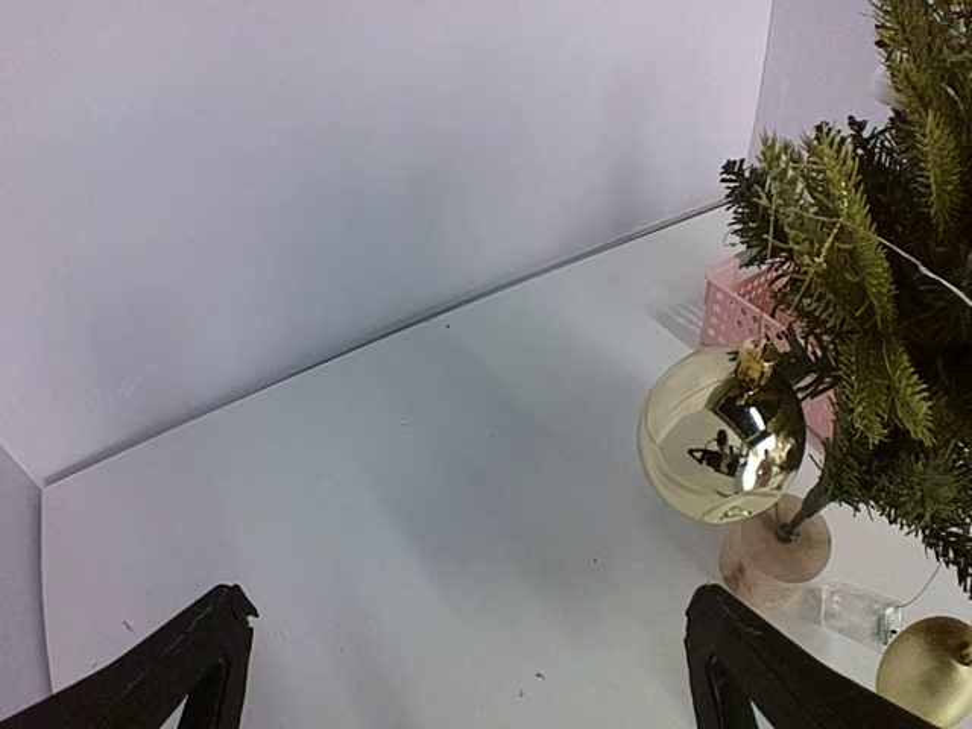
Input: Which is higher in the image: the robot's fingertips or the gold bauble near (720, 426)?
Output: In the image, the gold bauble near (720, 426) appears higher than the robot's fingertips.
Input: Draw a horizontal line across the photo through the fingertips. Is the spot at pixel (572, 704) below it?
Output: Yes.
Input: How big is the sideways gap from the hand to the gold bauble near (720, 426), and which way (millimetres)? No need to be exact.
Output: 74 millimeters right, approximately.
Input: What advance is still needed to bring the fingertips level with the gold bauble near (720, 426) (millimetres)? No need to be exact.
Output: About 58 millimeters, forward only.
